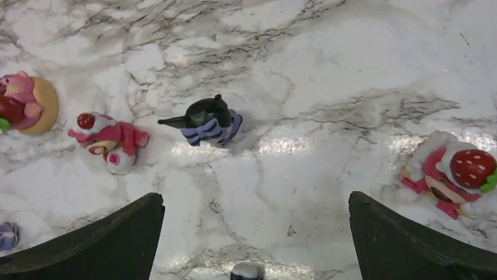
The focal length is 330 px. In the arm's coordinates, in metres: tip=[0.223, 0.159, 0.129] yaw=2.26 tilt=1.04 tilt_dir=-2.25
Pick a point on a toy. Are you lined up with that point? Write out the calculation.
Toy: pixel (449, 169)
Spot straight below the gripper: (306, 201)
Offset right in the image ≈ 0.091 m
Offset up in the image ≈ 0.016 m
Image right, in the arm's axes = (cos(yaw), sin(yaw)) = (cos(2.26), sin(2.26)) = (-0.636, 0.772)
Image up, in the arm's axes = (-sin(yaw), cos(yaw)) = (-0.772, -0.636)
Move = offset right · image right + offset up · image up = 0.091 · (-0.636, 0.772) + 0.016 · (-0.772, -0.636) = (-0.070, 0.060) m
Target = tip + move = (0.223, 0.159) + (-0.070, 0.060) = (0.153, 0.219) m
Length of the move = √((-0.070)² + 0.060²) = 0.092 m
Lined up (within 0.02 m)? 0.092 ≥ 0.02, so no
